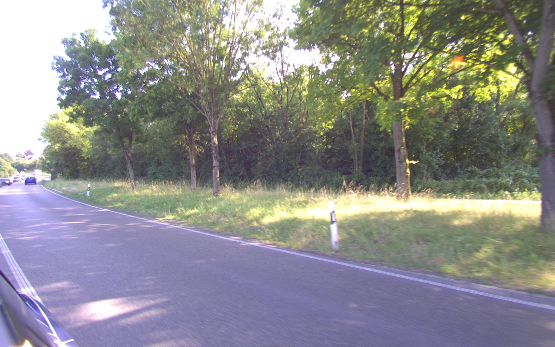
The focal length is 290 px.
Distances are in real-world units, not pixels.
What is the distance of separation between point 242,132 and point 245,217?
21.6m

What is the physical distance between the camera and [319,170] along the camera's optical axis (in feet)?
81.2

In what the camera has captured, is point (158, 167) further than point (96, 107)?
Yes

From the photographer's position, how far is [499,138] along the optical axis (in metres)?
20.6

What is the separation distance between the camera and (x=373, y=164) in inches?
912

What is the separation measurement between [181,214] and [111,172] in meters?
45.5

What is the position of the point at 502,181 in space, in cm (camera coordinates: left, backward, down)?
(-1451, -1825, 53)

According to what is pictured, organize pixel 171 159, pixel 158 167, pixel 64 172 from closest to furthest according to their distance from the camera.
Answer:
pixel 171 159, pixel 158 167, pixel 64 172

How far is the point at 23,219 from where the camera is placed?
422 inches

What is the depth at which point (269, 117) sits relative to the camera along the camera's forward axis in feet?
93.4

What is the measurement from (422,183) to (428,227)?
47.9 feet

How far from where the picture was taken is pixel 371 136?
76.7ft

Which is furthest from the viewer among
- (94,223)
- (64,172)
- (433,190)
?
(64,172)

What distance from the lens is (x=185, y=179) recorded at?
32.2 meters

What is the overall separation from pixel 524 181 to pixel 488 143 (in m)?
7.71

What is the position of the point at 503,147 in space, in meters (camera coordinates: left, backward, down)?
(-17.89, -22.36, -1.92)

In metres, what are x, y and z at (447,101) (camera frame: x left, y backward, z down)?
(-10.79, -17.81, -4.23)

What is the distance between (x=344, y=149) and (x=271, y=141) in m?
7.45

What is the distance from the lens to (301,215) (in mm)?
9492

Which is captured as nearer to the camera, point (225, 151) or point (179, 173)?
point (225, 151)

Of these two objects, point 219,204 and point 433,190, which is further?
point 433,190

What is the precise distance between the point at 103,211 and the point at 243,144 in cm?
1645

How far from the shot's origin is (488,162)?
21.8 meters
